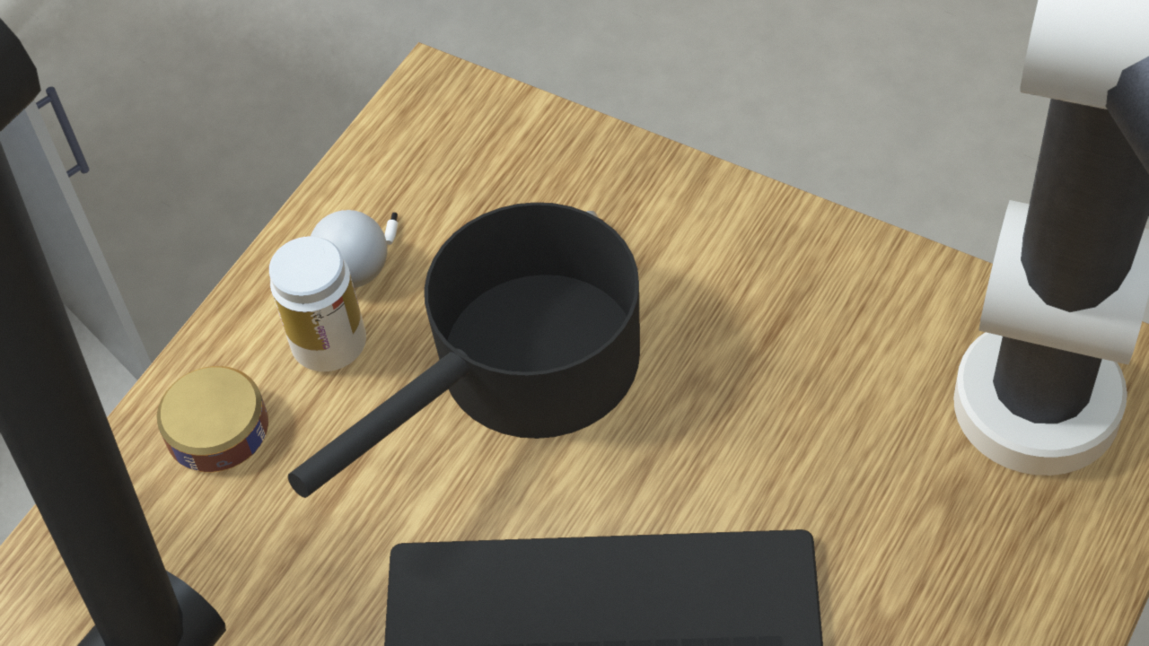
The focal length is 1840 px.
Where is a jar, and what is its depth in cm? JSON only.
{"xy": [317, 303], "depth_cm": 145.2}
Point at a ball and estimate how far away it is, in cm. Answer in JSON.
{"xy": [355, 243], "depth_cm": 152.9}
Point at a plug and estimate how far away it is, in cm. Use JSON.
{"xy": [391, 229], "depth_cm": 160.1}
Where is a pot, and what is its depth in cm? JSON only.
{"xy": [516, 319], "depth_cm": 154.2}
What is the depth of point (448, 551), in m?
1.409
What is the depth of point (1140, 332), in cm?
150.0
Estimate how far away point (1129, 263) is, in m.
1.248
